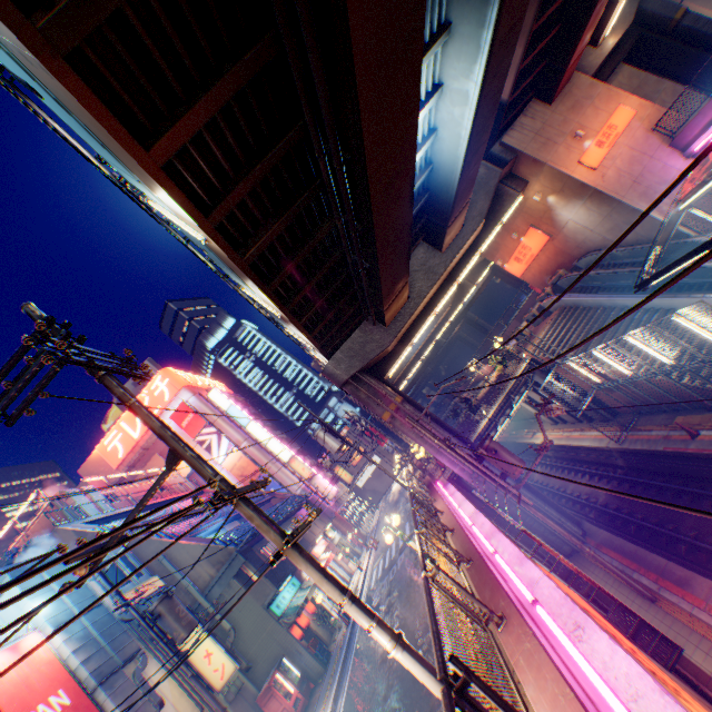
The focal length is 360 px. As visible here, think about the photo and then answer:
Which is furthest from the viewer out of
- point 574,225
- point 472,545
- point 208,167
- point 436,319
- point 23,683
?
point 436,319

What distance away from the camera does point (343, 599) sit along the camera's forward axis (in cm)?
444

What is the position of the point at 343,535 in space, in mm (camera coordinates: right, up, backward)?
(-1275, -17901, -35469)

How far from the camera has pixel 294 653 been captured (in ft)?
60.0

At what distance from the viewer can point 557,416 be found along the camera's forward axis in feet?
92.4

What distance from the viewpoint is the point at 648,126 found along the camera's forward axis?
20297 millimetres

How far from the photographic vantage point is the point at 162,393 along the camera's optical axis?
1775 inches

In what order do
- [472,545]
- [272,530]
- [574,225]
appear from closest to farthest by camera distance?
[272,530], [472,545], [574,225]

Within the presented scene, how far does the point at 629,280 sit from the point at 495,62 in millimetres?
15875

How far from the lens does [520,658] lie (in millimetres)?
4438

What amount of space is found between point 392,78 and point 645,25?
29.7 meters

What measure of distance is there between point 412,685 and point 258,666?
13396 millimetres

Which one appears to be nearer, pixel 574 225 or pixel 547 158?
pixel 547 158

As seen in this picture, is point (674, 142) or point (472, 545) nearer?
point (472, 545)

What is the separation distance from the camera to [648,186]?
19547mm

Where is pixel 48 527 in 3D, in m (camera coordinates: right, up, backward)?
(-20.51, -11.46, -23.73)

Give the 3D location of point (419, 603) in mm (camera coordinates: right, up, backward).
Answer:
(2266, -8767, -12609)

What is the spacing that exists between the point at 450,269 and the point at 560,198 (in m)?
8.28

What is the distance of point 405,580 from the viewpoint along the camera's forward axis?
53.0 ft

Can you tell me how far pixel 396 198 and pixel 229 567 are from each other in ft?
66.5

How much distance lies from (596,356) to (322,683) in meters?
20.3

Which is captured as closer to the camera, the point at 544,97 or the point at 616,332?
the point at 616,332

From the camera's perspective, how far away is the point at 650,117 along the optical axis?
20.4m
